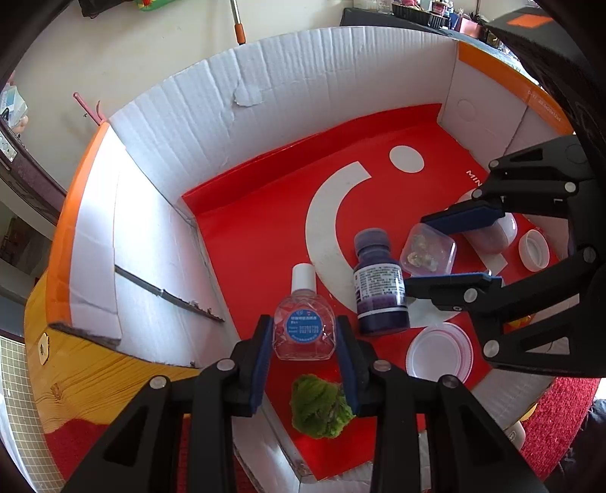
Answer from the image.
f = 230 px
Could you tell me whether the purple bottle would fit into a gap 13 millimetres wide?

no

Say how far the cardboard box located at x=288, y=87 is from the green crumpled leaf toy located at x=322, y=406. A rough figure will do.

199 millimetres

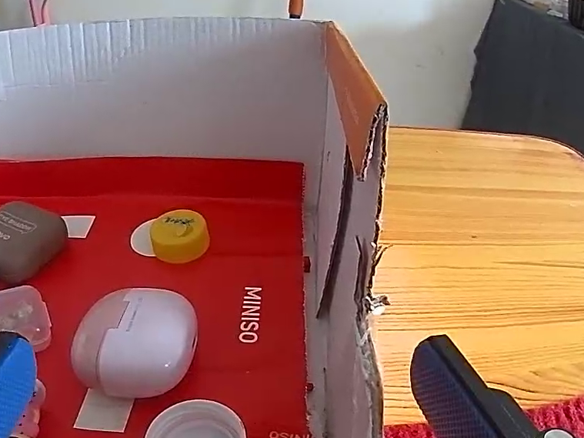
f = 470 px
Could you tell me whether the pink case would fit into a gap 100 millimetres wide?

yes

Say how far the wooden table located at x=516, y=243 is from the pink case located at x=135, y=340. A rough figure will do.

234 millimetres

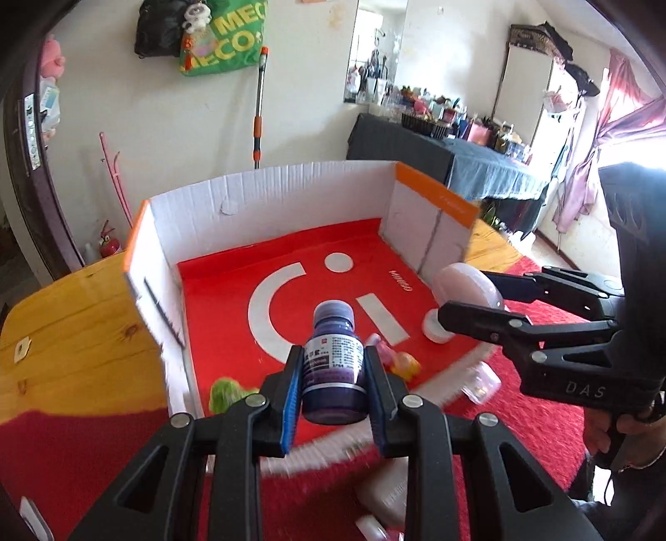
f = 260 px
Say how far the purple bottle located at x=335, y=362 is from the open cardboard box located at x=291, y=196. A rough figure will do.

216 millimetres

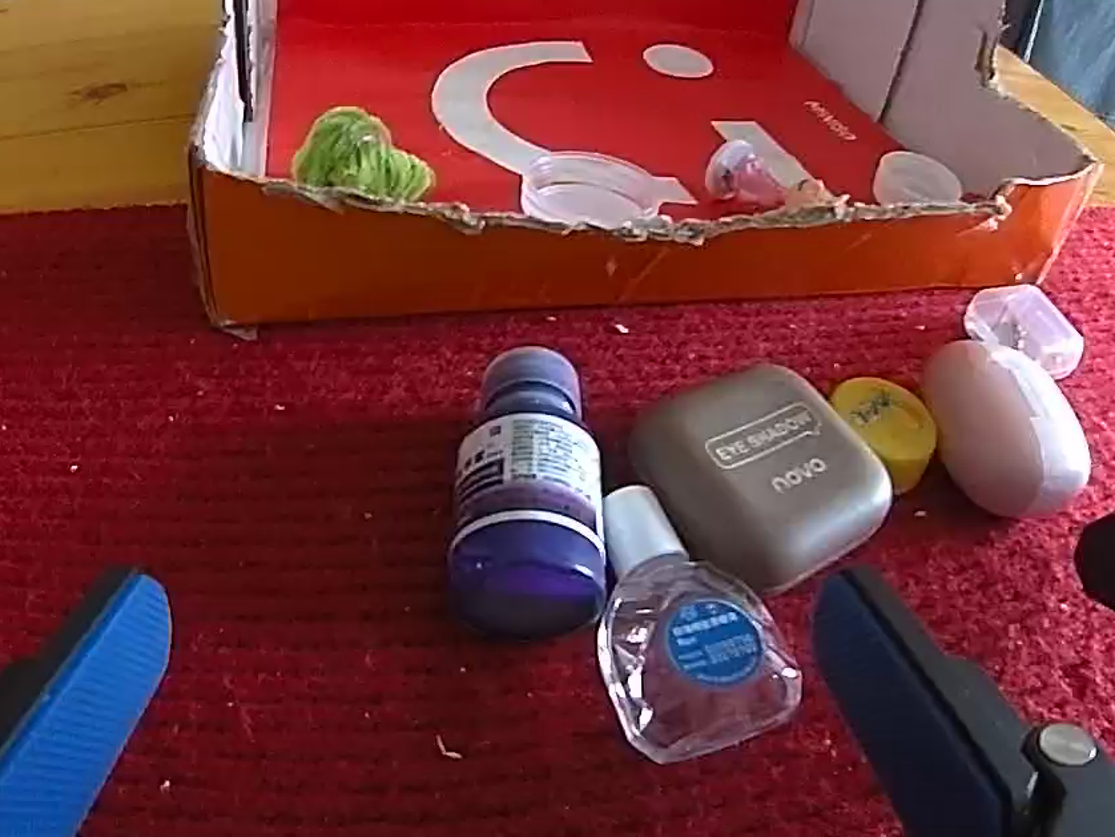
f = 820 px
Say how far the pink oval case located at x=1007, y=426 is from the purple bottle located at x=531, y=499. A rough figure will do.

127 millimetres

